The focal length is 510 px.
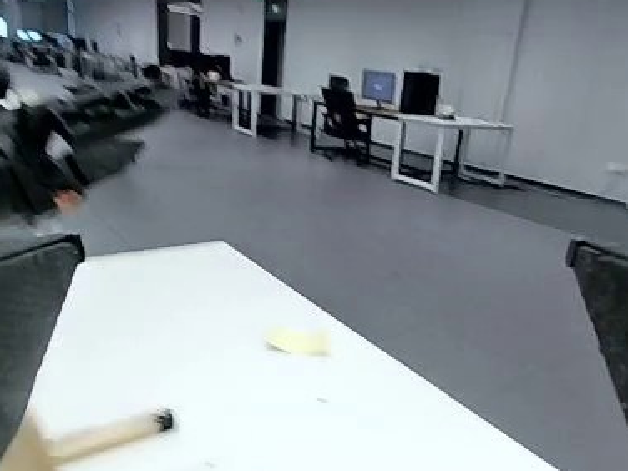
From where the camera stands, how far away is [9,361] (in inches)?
2.99

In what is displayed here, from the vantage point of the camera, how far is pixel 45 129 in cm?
26.5

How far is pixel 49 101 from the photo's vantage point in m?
0.255

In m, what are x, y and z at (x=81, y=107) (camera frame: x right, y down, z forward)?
(-0.119, -0.065, 0.261)

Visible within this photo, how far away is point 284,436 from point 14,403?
1.474 feet

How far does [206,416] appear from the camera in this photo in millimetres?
513

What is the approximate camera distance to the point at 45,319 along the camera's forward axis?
0.086 m

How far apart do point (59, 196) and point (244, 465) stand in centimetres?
29.4

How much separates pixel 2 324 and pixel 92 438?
0.446m

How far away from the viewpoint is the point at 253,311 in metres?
0.733

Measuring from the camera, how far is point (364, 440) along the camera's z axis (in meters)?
0.496

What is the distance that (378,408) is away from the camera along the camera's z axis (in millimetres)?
543

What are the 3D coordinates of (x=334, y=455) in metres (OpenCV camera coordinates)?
(0.020, 0.202, 0.474)

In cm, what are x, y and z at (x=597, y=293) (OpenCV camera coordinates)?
(4.7, 1.0, 8.4)

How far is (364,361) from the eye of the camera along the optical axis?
627 mm
